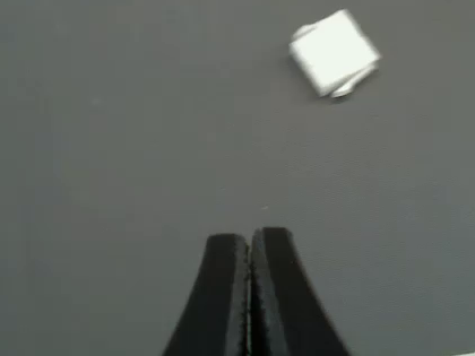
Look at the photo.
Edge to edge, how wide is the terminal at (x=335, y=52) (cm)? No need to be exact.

3 centimeters.

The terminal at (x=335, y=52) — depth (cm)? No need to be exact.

26 centimeters.

